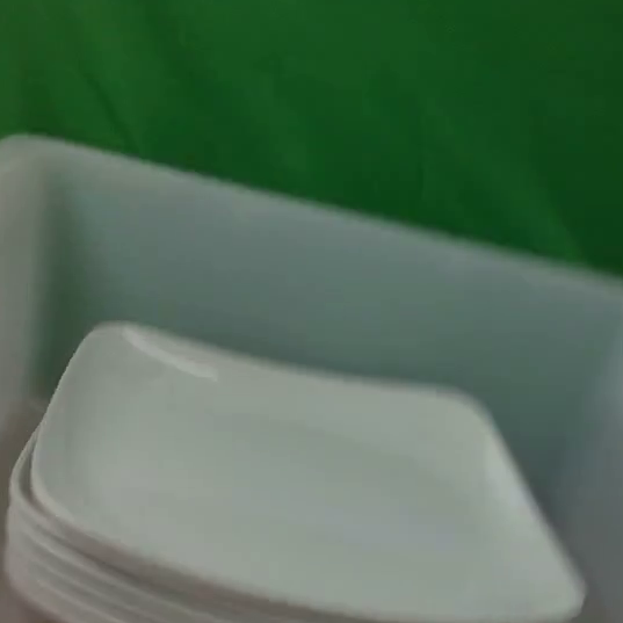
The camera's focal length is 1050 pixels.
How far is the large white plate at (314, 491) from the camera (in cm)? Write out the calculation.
True size ≈ 22.9 cm
Edges: (41, 430), (554, 536)
Size in pixels = √((554 − 41)² + (536 − 430)²) = 524 px
Depth = focal length × true size ÷ size in pixels = 1050 × 22.9 ÷ 524 = 45.9 cm
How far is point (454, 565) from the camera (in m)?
0.452
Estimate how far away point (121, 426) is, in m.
0.502
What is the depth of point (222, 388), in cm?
56.7
